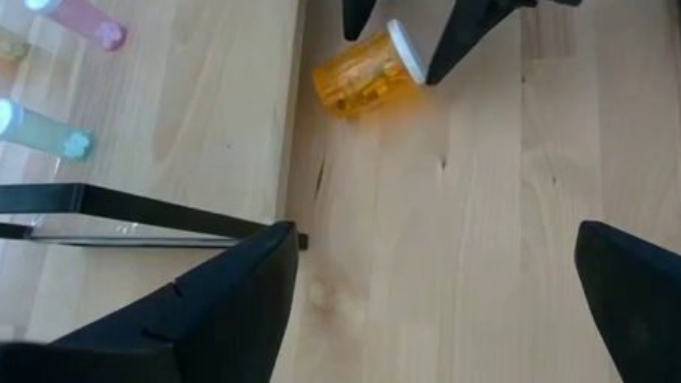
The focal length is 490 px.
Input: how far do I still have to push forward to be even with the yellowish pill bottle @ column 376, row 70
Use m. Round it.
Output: 0.22
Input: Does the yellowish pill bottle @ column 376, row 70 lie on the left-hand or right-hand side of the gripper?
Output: left
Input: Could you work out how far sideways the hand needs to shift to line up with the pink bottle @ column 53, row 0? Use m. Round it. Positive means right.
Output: -0.23
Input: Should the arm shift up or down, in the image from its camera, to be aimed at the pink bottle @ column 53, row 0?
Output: up
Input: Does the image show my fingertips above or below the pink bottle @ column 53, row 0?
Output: below
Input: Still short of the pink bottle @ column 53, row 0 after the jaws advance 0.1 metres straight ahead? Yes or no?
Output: yes
